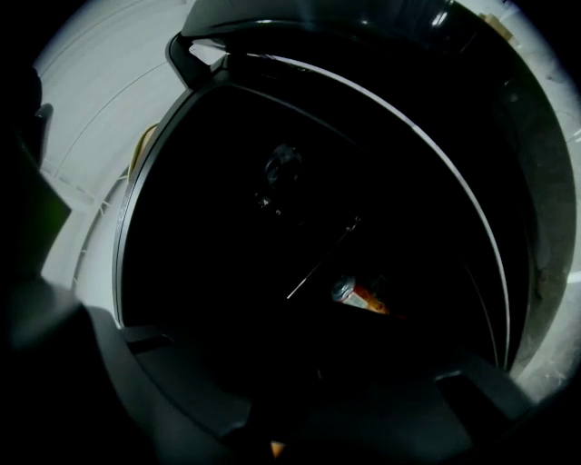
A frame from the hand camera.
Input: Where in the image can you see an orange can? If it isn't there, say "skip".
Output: x=359, y=293
